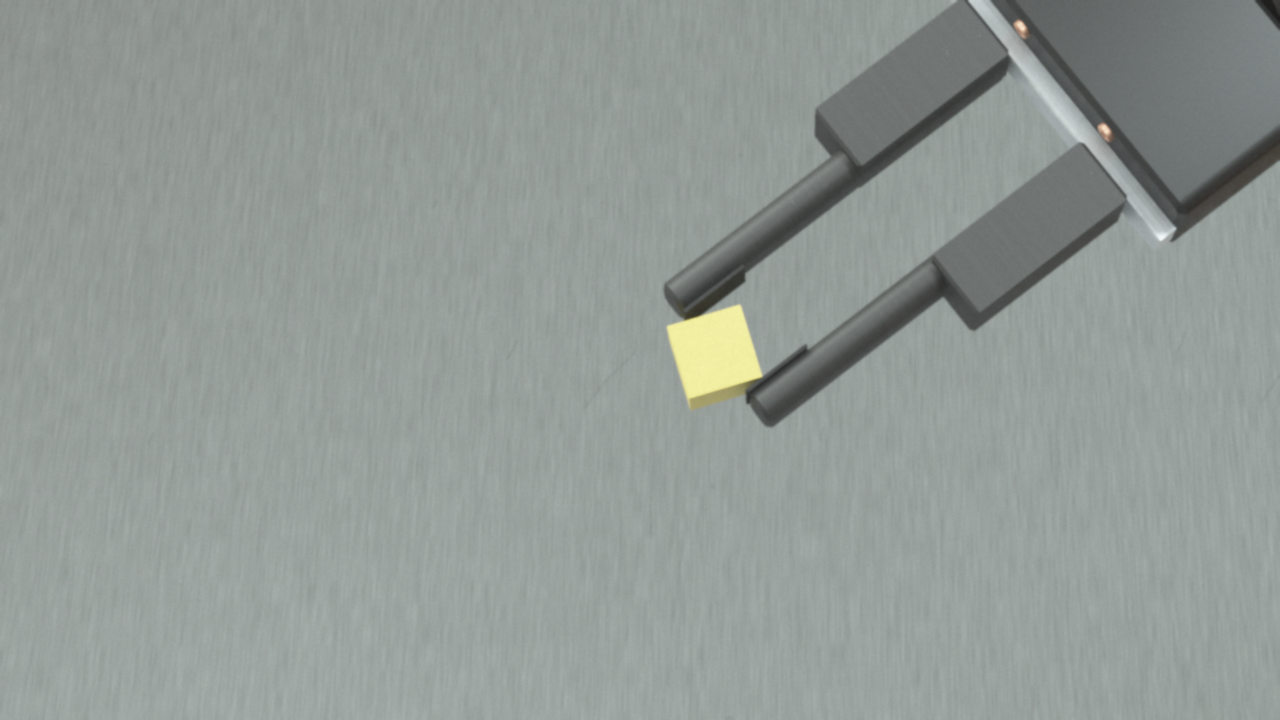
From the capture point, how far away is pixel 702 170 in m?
2.233

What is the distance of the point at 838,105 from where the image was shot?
967mm

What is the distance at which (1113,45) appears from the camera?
960mm

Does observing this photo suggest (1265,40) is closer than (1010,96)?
Yes

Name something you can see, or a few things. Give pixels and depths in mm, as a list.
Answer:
- block [714,357]: 960 mm

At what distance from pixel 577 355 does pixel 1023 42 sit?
119.8 cm

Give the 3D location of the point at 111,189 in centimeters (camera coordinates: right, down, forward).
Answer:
(-31.2, -10.1, 225.2)

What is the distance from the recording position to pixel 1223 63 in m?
0.958

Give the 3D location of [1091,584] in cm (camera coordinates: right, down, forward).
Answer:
(24.4, 12.1, 205.6)

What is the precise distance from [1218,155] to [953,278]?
7.3cm

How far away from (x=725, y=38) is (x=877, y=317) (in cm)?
134.1

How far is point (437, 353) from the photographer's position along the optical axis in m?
2.170

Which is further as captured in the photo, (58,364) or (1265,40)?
(58,364)

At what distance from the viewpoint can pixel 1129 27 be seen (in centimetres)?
96.0

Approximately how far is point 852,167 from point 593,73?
4.331 feet

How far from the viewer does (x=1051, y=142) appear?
7.314 feet

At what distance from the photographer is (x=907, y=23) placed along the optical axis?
2.287m
